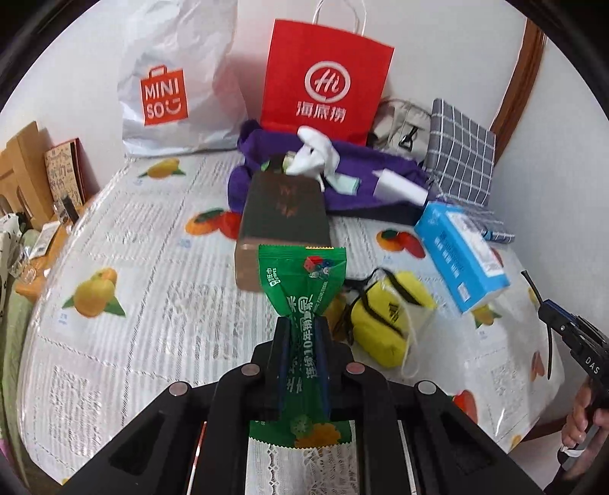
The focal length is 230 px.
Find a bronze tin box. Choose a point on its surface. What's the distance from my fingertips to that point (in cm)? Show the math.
Where the fingertips would meet: pixel (300, 325), depth ≈ 13.1 cm
Bronze tin box: pixel (284, 221), depth ≈ 19.8 cm
Ahead = object depth - fingertip depth = 19.8 - 13.1 = 6.7 cm
Right of the fingertips ≈ -1.4 cm
Down from the fingertips ≈ -7.1 cm
Straight-line distance = √(ahead² + right² + down²) = √(6.7² + (-1.4)² + (-7.1)²) = 9.9 cm
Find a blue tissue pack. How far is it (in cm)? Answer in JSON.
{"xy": [461, 251], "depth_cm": 24.8}
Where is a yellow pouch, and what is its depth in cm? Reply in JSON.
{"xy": [385, 328], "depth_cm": 19.1}
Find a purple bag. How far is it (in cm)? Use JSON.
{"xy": [365, 168], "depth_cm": 43.8}
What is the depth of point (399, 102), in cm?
38.0
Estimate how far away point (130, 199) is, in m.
0.268
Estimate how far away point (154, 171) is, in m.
0.314
